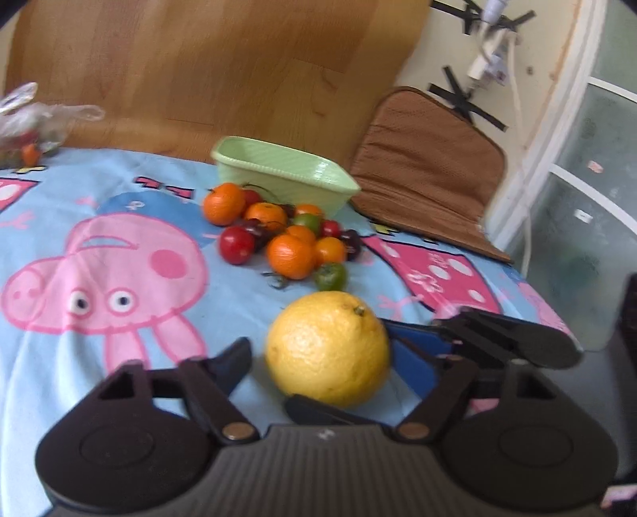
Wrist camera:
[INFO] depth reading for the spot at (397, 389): 18 centimeters
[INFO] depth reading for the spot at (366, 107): 44 centimeters
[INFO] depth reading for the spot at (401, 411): 17 centimeters
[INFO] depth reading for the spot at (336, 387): 12 centimeters
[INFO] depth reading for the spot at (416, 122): 46 centimeters
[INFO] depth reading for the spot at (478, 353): 13 centimeters
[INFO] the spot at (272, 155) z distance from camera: 41 centimeters
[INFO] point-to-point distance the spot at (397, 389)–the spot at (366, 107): 44 centimeters
